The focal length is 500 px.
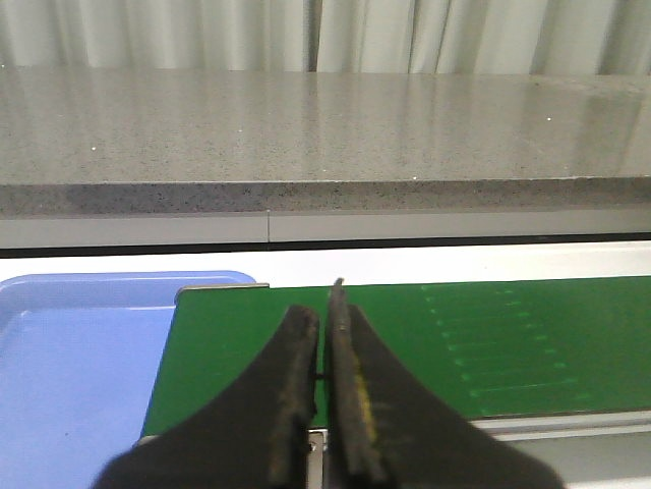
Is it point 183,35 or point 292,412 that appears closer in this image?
point 292,412

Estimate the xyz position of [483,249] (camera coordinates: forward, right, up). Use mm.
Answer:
(637, 200, -34)

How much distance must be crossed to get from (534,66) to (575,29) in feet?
0.384

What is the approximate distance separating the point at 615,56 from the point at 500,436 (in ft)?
3.744

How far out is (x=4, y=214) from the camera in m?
0.566

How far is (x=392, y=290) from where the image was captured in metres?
0.439

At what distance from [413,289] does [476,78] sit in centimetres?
82.6

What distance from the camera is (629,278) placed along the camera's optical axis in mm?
457

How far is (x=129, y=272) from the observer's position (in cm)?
52.1

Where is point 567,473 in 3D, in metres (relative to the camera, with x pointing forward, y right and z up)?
(0.359, 0.172, -0.179)

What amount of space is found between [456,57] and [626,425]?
3.089ft

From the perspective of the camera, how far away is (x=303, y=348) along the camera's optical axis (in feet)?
0.308

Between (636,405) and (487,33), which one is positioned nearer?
(636,405)

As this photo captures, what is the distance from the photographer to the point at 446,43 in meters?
1.096

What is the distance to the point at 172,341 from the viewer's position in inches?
14.93

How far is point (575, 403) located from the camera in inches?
13.03

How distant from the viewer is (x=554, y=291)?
0.438 meters

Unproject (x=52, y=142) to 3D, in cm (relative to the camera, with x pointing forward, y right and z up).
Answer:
(67.4, -36.7, 10.7)

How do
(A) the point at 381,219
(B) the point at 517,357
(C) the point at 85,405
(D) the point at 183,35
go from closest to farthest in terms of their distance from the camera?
(B) the point at 517,357 → (C) the point at 85,405 → (A) the point at 381,219 → (D) the point at 183,35

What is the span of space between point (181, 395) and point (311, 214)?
309mm

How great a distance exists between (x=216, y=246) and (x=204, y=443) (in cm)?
57.3

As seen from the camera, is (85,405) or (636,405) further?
(85,405)

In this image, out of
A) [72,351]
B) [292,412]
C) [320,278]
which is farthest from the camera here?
[320,278]
